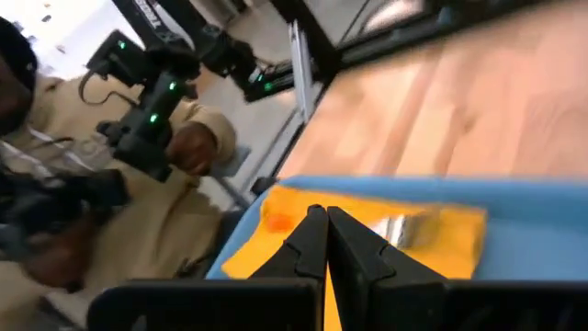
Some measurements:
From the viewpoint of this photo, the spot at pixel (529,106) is 0.241 m away.
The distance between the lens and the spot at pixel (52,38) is 2.328 m.
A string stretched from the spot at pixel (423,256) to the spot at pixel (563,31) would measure 0.249 m.
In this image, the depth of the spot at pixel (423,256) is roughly 0.203 m.
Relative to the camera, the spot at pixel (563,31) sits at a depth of 0.267 m.
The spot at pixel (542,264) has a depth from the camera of 0.164 m.
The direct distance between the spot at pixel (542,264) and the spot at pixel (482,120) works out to 0.140 m.
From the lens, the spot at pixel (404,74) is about 0.391 m away.
